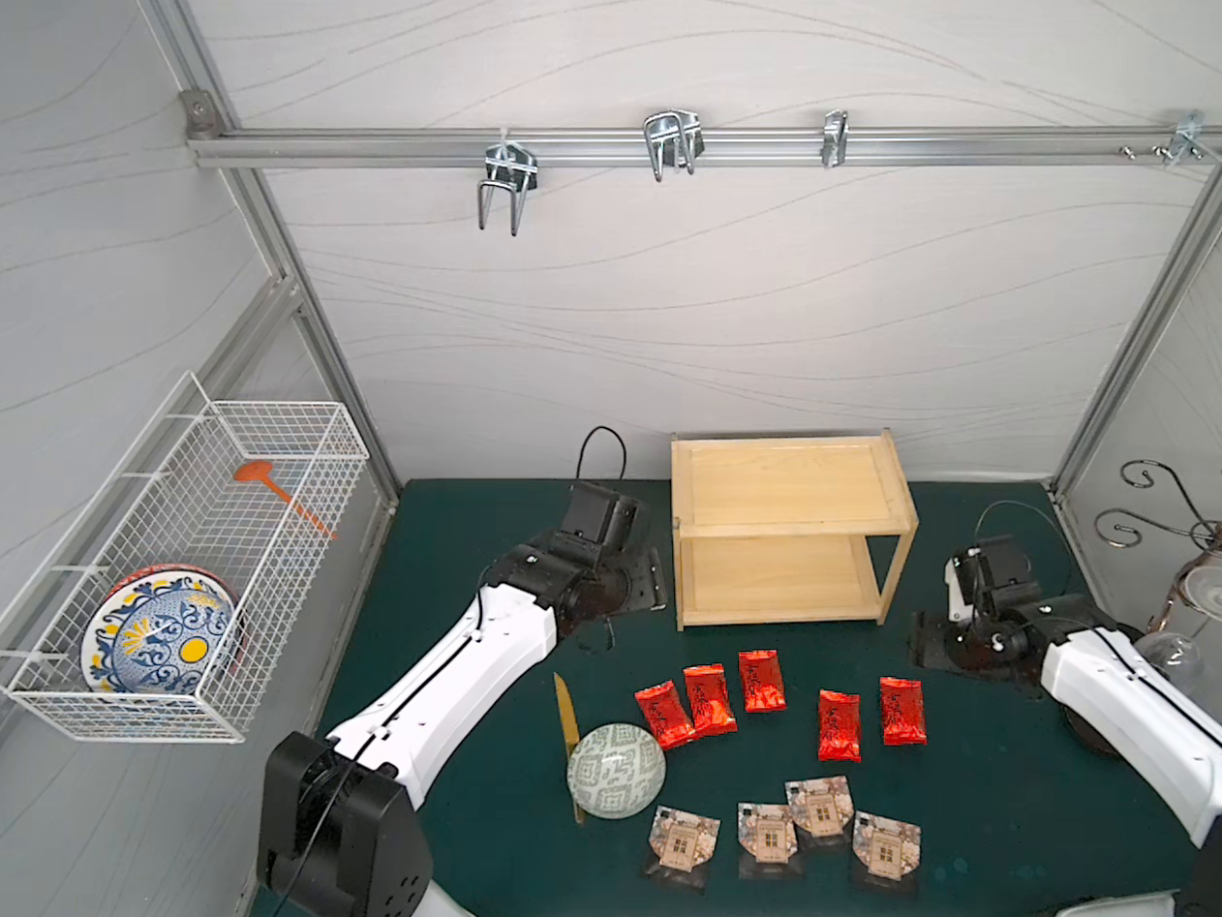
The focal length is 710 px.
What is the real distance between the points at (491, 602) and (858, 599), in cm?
64.6
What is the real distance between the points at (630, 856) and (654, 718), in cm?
17.3
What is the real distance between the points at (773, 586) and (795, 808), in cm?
33.4
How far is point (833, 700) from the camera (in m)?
0.96
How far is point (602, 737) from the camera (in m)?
0.89
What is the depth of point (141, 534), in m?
0.67
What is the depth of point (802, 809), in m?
0.87
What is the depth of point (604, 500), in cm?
65.2
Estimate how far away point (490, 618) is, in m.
0.55
